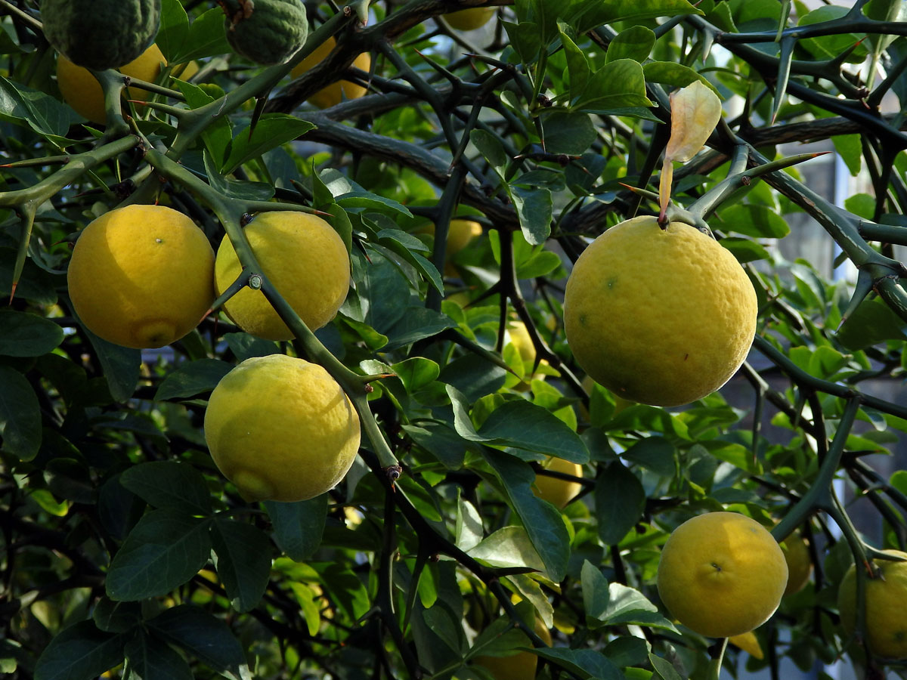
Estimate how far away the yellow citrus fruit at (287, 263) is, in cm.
106.5
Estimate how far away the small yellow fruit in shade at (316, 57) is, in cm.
160.0
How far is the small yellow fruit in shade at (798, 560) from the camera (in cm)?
151.6
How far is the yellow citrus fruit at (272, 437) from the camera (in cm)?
104.8
